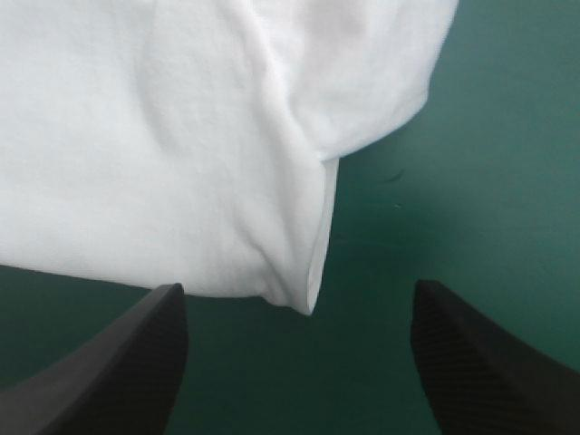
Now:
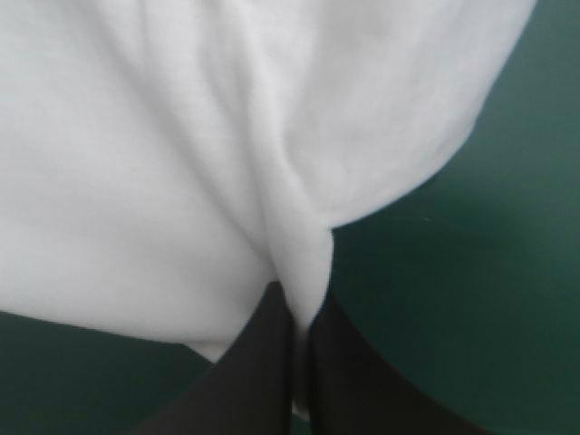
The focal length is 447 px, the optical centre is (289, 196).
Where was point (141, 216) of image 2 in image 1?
[168, 209]
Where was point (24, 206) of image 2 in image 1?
[74, 202]
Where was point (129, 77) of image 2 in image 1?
[164, 103]
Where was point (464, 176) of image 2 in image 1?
[413, 176]
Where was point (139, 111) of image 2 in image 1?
[169, 129]
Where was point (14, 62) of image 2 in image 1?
[76, 91]
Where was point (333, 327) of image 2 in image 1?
on the gripper
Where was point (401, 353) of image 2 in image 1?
[372, 322]
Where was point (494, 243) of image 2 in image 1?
[439, 228]
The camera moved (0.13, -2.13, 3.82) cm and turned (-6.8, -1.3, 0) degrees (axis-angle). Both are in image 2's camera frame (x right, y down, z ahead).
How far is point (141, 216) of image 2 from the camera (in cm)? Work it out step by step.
Match in image 1: (168, 209)
Lens distortion: small
Without the rotation = (168, 209) rotated by (6.8, 1.3, 0) degrees = (178, 156)
Shift in y = 156 - 216 = -60 px
Pixels from centre = 156 - 196 = -40 px
Depth = (focal length · move down - pixels from centre · move ahead) / shift = (447 · (-2.13) - (-40) · 3.82) / (-60) = (-952.11 - (-152.8)) / (-60) = -799.31 / (-60) = 13.3 cm
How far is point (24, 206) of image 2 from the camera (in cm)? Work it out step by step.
Match in image 1: (74, 202)
Lens distortion: small
Without the rotation = (74, 202) rotated by (6.8, 1.3, 0) degrees = (85, 149)
Shift in x = 85 - 24 = 61 px
Pixels from centre = 85 - 289 = -204 px
Depth = (focal length · move right - pixels from centre · move ahead) / shift = (447 · 0.13 - (-204) · 3.82) / 61 = (58.11 - (-779.28)) / 61 = 837.39 / 61 = 13.7 cm
